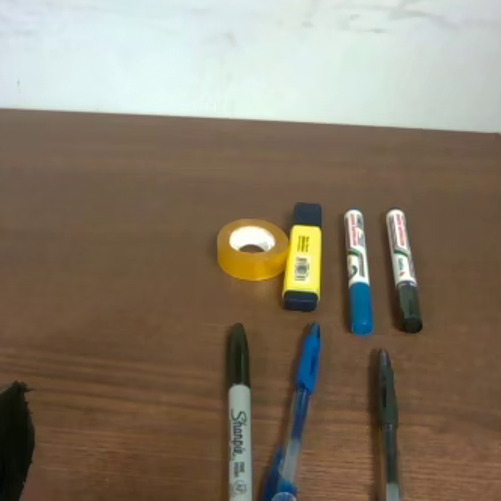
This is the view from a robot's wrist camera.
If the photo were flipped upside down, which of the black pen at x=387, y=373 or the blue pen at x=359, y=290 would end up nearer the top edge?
the black pen
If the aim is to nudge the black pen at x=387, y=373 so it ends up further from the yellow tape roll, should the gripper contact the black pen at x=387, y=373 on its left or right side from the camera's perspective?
left
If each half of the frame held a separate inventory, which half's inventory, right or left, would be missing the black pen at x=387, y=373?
left
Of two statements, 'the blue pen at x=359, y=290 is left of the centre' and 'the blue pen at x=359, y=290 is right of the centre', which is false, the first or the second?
the first
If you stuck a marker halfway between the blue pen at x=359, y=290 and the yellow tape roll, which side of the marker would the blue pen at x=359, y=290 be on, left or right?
right
